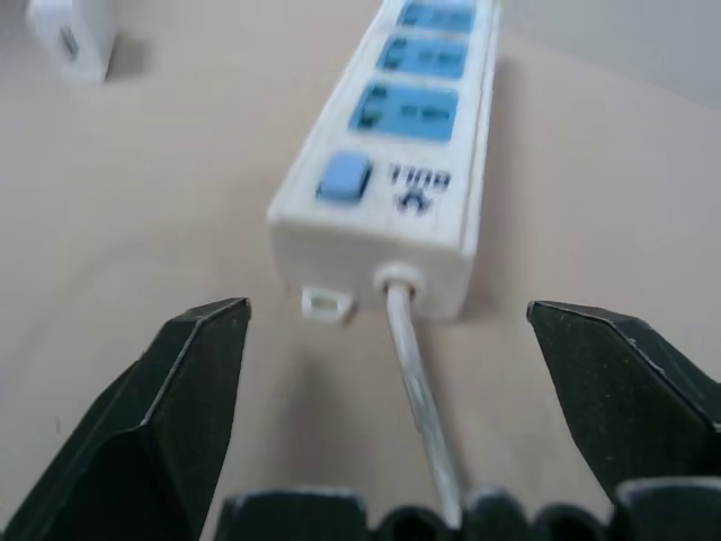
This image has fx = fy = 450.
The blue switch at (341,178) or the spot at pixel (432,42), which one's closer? blue switch at (341,178)
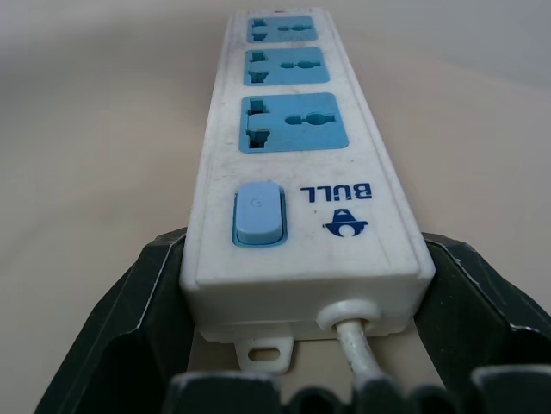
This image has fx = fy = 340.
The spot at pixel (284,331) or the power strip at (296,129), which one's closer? spot at pixel (284,331)
